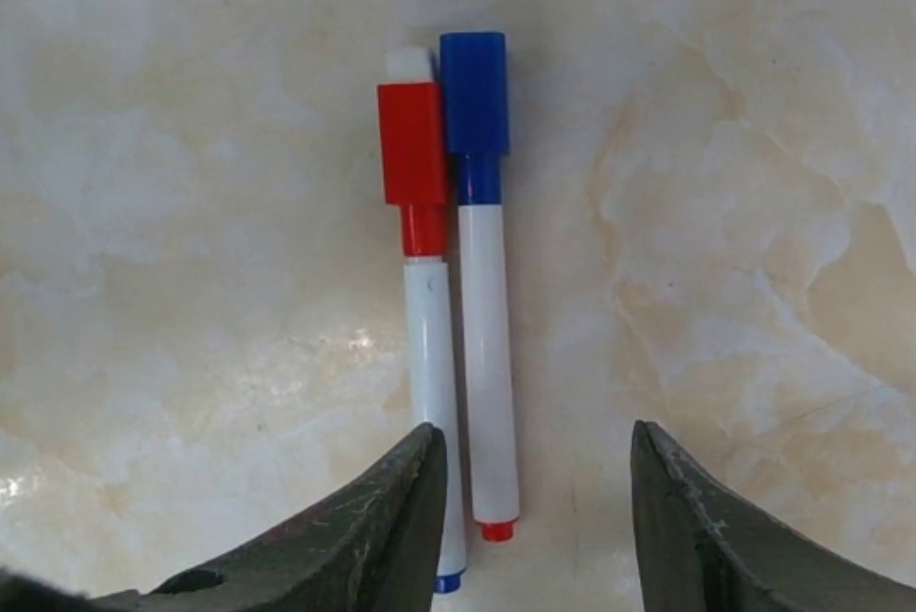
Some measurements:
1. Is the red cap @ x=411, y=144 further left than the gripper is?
Yes.
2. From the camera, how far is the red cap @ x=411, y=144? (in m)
0.14
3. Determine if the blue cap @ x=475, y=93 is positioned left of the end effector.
Yes.
